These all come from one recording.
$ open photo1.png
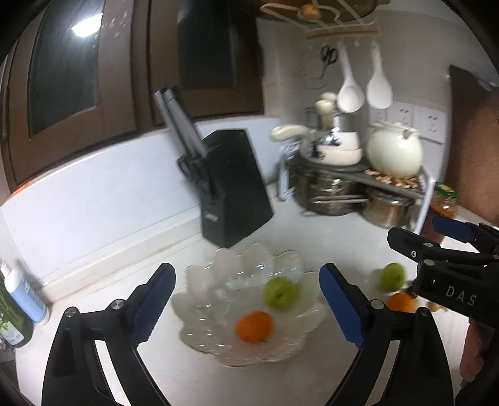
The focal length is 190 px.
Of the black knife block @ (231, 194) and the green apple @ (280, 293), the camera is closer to the green apple.
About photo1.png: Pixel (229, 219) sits 37 cm from the camera.
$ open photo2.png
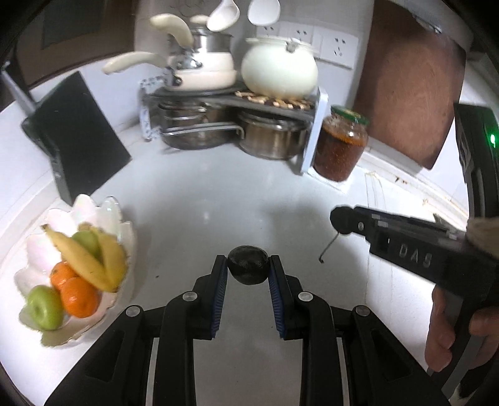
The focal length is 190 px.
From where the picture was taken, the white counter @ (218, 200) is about 30 cm away.
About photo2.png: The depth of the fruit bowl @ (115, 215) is 18 cm.
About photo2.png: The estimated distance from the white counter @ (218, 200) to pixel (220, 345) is 21 cm.
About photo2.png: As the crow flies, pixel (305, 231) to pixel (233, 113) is 28 cm.
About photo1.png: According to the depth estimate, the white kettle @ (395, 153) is 32 cm from the camera.
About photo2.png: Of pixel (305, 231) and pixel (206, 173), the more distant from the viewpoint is pixel (206, 173).
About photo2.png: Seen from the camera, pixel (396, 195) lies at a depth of 37 cm.
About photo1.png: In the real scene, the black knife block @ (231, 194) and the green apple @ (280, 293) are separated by 20 cm, point to point.
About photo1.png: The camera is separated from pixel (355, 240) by 38 cm.
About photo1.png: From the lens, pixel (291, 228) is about 45 cm away.
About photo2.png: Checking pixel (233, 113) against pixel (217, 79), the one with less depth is pixel (217, 79).
